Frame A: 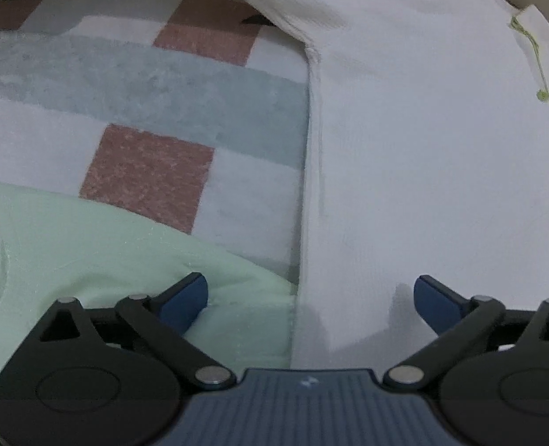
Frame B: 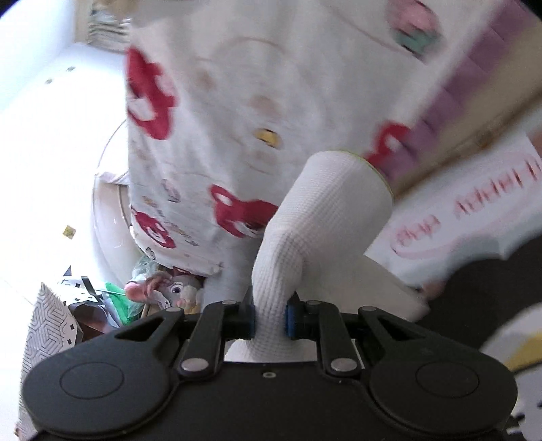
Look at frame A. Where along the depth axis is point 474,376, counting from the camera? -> 5.3 cm
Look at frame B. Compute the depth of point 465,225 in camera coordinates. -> 25.7 cm
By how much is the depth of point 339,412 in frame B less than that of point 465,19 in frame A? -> 19.0 cm
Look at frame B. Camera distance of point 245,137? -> 40.6 cm
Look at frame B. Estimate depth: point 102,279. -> 119.4 cm
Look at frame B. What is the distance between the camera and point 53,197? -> 118.1 cm
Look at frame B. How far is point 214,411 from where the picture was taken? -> 4.1 cm
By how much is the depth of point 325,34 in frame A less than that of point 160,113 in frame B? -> 23.0 cm
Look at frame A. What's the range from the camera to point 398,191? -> 16.2 cm
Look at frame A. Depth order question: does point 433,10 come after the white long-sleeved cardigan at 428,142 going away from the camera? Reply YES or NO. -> YES
